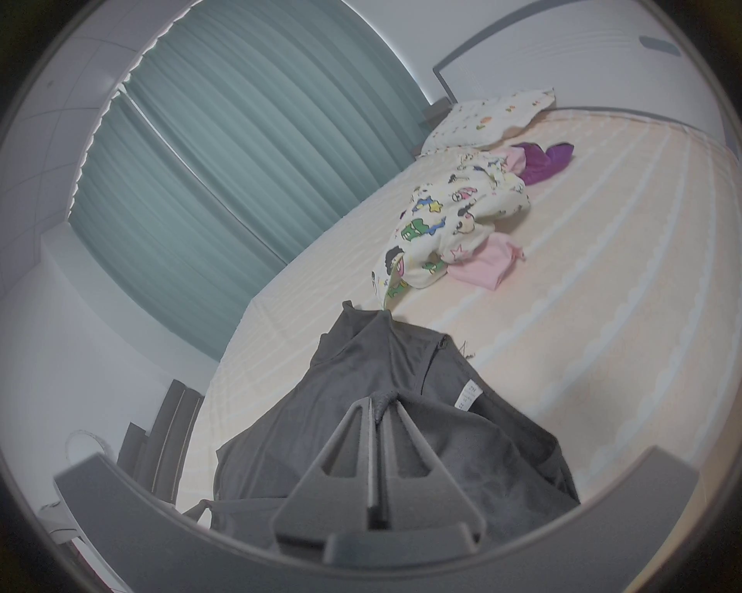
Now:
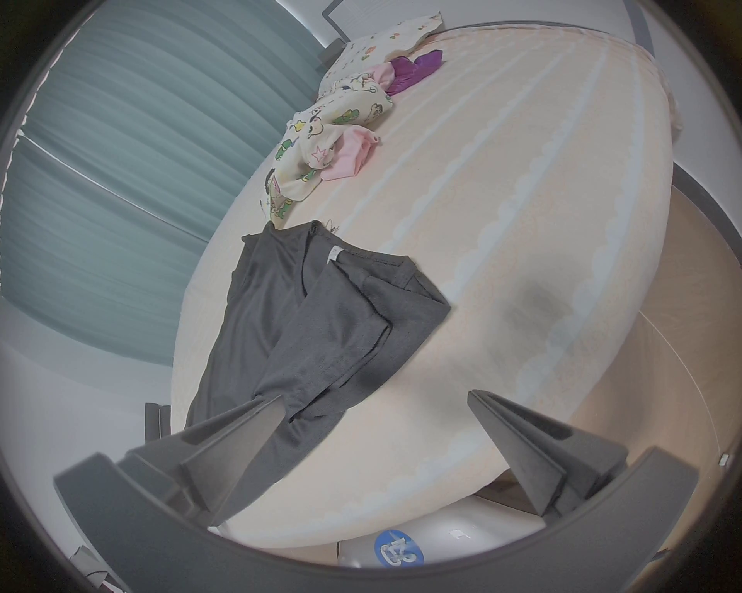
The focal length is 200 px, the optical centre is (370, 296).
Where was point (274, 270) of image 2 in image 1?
[381, 365]
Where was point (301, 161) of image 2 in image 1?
[434, 251]
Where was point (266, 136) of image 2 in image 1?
[364, 181]
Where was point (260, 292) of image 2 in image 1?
[359, 381]
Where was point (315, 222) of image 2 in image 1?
[446, 337]
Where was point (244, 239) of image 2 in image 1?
[343, 304]
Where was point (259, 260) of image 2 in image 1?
[364, 345]
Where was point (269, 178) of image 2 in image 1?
[394, 258]
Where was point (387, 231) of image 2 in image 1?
[534, 390]
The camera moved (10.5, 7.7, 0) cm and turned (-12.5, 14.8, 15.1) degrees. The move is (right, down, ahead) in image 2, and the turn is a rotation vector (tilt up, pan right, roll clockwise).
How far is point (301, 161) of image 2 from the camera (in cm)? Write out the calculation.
In image 1: (434, 251)
Lens distortion: too large to triangulate
Depth: about 27.6 cm
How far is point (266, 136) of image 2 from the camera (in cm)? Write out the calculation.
In image 1: (364, 181)
Lens distortion: too large to triangulate
Depth: about 108.6 cm
